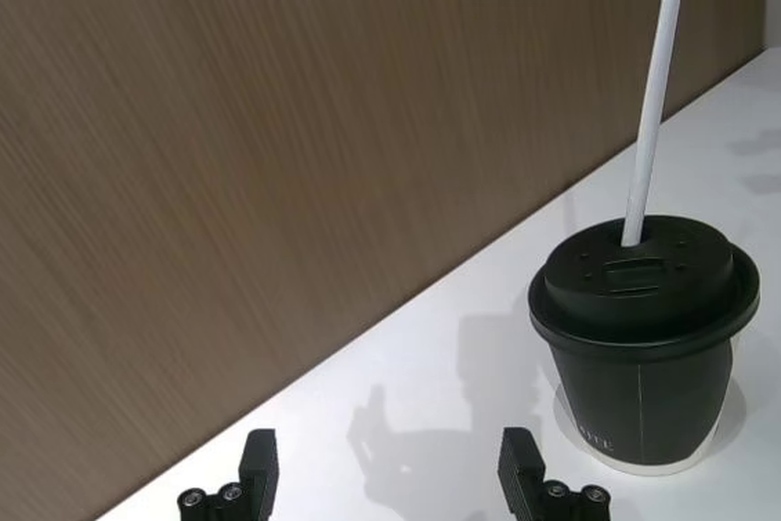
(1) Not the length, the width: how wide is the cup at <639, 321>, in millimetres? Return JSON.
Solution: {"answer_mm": 89}
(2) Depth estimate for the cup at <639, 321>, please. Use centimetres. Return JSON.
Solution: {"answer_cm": 20.8}
